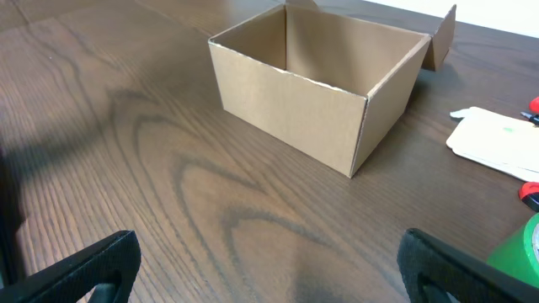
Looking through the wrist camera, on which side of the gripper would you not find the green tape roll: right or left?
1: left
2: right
1
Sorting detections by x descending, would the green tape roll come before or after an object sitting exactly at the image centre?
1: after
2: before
2
